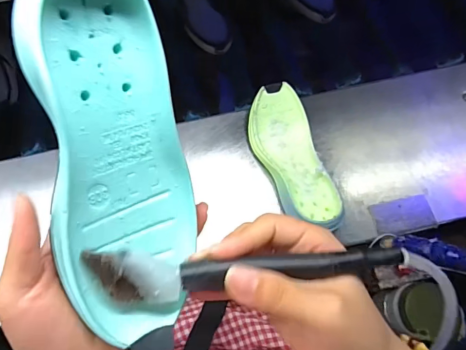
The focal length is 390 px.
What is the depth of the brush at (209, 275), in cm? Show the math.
Edges: (85, 262), (404, 260)
Real size parallel to the image plane ≈ 17.6 cm
Size in the image = √((404 − 85)² + (262 − 260)²) = 319 px
Distance from the camera = focal length × real size ÷ size in the image = 390 × 17.6 ÷ 319 = 21.5 cm
